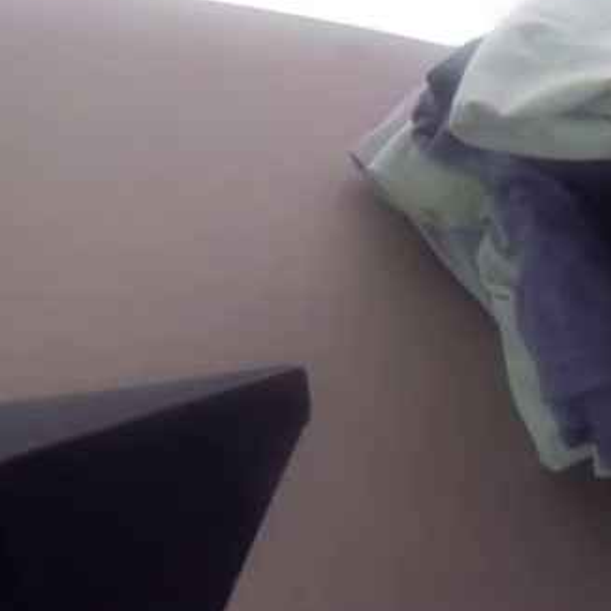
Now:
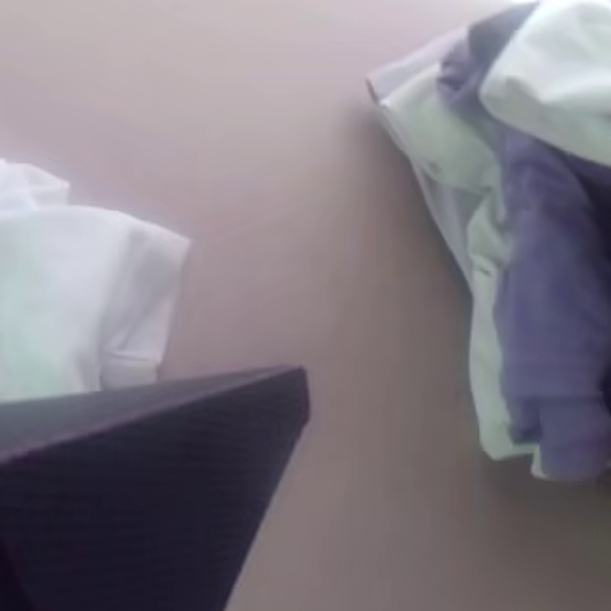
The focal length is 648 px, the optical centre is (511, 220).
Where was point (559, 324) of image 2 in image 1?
[578, 320]
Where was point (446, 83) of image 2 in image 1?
[421, 133]
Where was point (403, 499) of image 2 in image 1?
[477, 529]
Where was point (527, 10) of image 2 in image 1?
[474, 45]
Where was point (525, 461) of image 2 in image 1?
[586, 464]
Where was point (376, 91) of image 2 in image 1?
[361, 160]
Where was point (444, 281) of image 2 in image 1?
[468, 318]
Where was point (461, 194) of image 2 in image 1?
[463, 233]
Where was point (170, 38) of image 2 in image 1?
[159, 157]
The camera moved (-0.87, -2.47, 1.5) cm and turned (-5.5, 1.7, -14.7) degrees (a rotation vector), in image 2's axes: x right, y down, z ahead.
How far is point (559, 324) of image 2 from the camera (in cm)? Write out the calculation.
Same point in image 1: (578, 320)
Lens distortion: small
Without the rotation = (578, 320) rotated by (5.5, -1.7, 14.7) degrees = (539, 269)
Disparity in y = 269 − 324 = -55 px
Pixels from centre = 269 − 220 = 49 px
Depth = (focal length × move down − pixels from centre × move ahead) / disparity = (648 × (-2.47) − 49 × 1.5) / (-55) = (-1600.56 − 73.5) / (-55) = -1674.06 / (-55) = 30.4 cm
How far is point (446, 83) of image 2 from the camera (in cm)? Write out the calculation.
Same point in image 1: (421, 133)
Lens distortion: small
Without the rotation = (421, 133) rotated by (5.5, -1.7, 14.7) degrees = (433, 46)
Disparity in y = 46 − 83 = -37 px
Pixels from centre = 46 − 220 = -174 px
Depth = (focal length × move down − pixels from centre × move ahead) / disparity = (648 × (-2.47) − (-174) × 1.5) / (-37) = (-1600.56 − (-261)) / (-37) = -1339.56 / (-37) = 36.2 cm
